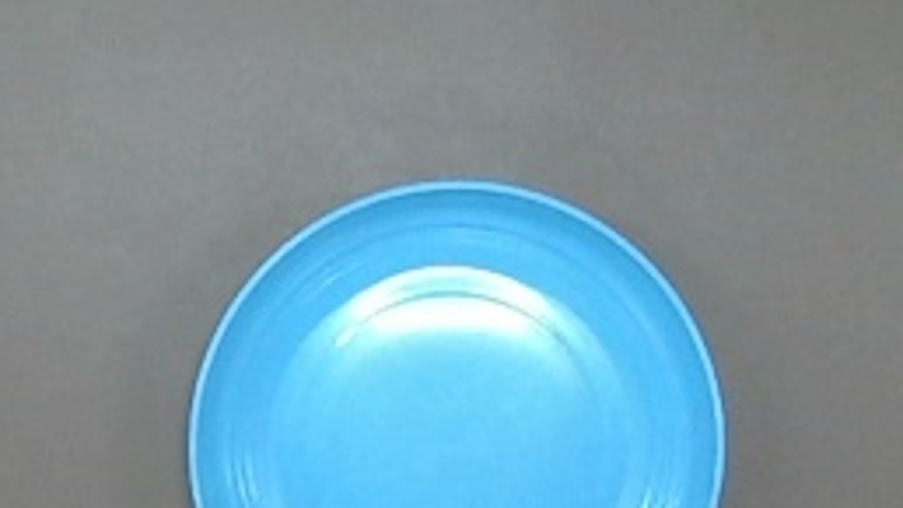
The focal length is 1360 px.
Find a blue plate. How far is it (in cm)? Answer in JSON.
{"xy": [456, 429], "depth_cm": 52.1}
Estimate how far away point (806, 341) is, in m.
0.524
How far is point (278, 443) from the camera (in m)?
0.518
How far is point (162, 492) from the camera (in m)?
0.531
